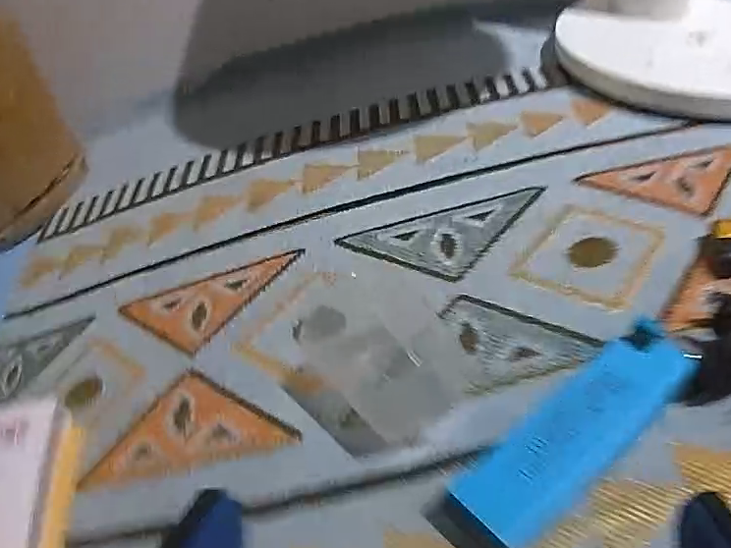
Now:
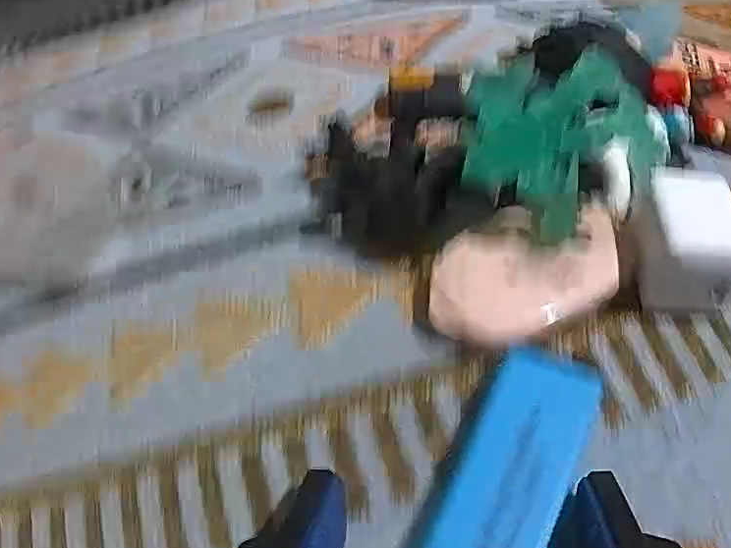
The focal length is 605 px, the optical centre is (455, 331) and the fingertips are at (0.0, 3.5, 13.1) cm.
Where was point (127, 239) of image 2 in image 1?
[473, 397]
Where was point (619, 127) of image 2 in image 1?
out of view
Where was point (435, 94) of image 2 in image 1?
out of view
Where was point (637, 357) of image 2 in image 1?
out of view
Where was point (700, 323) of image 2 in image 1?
out of view
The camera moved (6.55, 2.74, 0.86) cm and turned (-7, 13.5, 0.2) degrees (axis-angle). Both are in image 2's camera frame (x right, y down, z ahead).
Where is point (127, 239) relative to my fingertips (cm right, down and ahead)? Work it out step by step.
In image 1: (473, 397)
Lens distortion: too large to triangulate
Depth by eye: about 16.5 cm
Right of the camera: about -10.1 cm
Down from the camera: about -2.8 cm
Offset = (right, down, depth) - fingertips = (-10.1, -2.8, 16.5) - (0.0, 3.5, 13.1) = (-10.1, -6.3, 3.4) cm
Is that point where the fingertips would close? no
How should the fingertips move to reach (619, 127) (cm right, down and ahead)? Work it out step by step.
In image 1: out of view, so can't triangulate
Depth by eye: about 13.7 cm
Right of the camera: about 4.0 cm
Down from the camera: about -4.9 cm
Offset = (right, down, depth) - fingertips = (4.0, -4.9, 13.7) - (0.0, 3.5, 13.1) = (4.0, -8.4, 0.6) cm
Is that point where the fingertips would close? no
